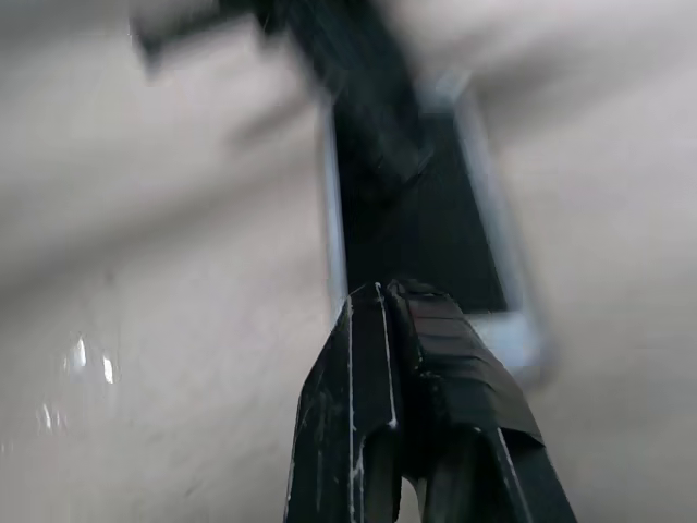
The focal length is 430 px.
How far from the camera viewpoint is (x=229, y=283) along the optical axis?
144 mm

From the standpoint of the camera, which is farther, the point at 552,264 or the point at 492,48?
the point at 492,48

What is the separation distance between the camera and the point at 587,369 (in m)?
0.120

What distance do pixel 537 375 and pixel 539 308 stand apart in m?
0.020

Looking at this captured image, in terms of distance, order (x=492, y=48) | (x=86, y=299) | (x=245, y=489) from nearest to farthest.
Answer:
1. (x=245, y=489)
2. (x=86, y=299)
3. (x=492, y=48)

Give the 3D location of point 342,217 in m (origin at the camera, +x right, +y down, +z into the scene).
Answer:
(0.000, -0.015, 0.148)

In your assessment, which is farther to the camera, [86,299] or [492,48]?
[492,48]

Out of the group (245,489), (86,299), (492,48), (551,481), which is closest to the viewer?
(551,481)

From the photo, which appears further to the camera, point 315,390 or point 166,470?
point 166,470

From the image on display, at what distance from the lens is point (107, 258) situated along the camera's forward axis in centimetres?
15.1

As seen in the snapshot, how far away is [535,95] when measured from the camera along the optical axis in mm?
166

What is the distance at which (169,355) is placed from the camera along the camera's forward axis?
135 mm

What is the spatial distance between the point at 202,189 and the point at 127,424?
0.273 feet

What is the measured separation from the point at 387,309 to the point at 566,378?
0.071 m

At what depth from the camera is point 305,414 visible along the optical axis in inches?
2.46

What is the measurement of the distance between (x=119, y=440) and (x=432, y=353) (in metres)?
0.106

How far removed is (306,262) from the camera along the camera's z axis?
5.67 inches

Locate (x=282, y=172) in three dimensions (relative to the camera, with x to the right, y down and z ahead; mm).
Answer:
(-22, -33, 159)

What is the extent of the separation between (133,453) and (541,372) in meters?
0.119

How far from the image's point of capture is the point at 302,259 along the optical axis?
0.145 m

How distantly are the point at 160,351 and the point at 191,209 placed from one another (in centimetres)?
5.2

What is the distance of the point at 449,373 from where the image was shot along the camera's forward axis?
0.202ft

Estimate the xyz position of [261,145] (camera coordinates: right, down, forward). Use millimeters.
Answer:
(-31, -45, 165)
